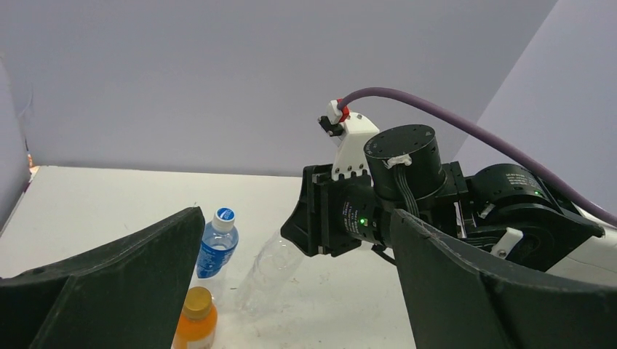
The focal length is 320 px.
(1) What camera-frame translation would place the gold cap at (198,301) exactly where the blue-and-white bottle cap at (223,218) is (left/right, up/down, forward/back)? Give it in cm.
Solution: Right by 3.3 centimeters, up by 11.4 centimeters and forward by 1.0 centimeters
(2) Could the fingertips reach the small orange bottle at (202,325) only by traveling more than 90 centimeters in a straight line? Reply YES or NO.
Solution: NO
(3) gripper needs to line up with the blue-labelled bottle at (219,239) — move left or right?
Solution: Left
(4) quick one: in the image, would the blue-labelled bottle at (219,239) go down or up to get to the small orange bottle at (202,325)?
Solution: Down
